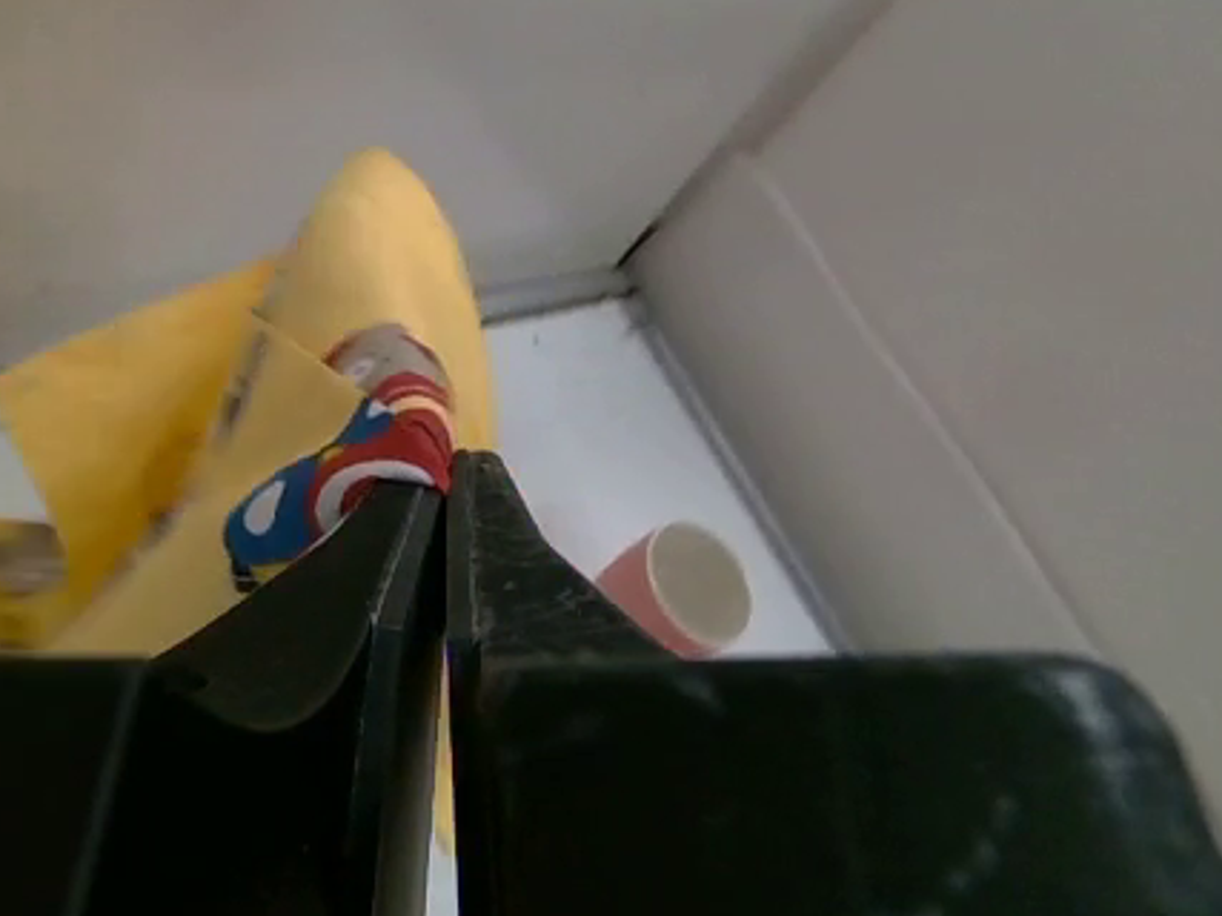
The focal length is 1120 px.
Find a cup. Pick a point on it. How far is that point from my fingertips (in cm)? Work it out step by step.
Where the fingertips would meet: pixel (444, 467), depth: about 14.9 cm
Cup: pixel (682, 588), depth: about 68.9 cm
Ahead = object depth - fingertip depth = 68.9 - 14.9 = 54.0 cm
Right of the fingertips: about 12.5 cm
Down from the fingertips: about 13.3 cm
Distance = sqrt(ahead^2 + right^2 + down^2) = sqrt(54.0^2 + 12.5^2 + 13.3^2) = 57.0 cm
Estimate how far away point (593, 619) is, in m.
0.09
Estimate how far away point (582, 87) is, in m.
0.70
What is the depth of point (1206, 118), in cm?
67.7
